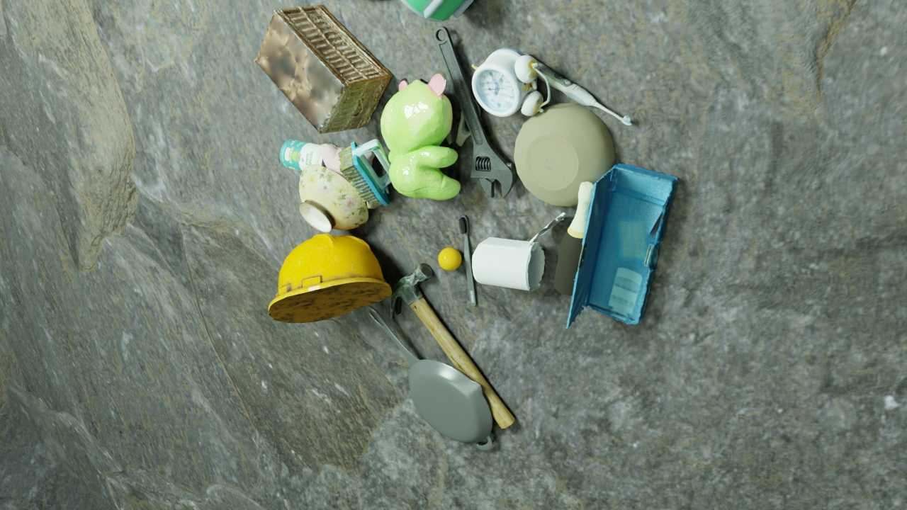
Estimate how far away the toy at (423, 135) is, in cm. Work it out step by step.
Edges: (415, 79), (430, 199)
True span across the view ≈ 18.9 cm
Apparent span = √((430 - 415)² + (199 - 79)²) = 121 px
Focal length ≈ 650 px
Depth = focal length × true span / apparent span = 650 × 18.9 / 121 = 101.5 cm
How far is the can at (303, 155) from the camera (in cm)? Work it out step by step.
Edges: (279, 158), (322, 158)
True span across the view ≈ 7.9 cm
Apparent span = 322 - 279 = 43 px
Depth = focal length × true span / apparent span = 650 × 7.9 / 43 = 119.4 cm
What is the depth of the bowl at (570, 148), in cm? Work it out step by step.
Edges: (565, 103), (565, 207)
True span across the view ≈ 15.0 cm
Apparent span = 207 - 103 = 104 px
Depth = focal length × true span / apparent span = 650 × 15.0 / 104 = 93.8 cm
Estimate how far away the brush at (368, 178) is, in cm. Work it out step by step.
Edges: (370, 140), (369, 208)
True span across the view ≈ 11.6 cm
Apparent span = √((370 - 369)² + (208 - 140)²) = 68 px
Depth = focal length × true span / apparent span = 650 × 11.6 / 68 = 110.9 cm
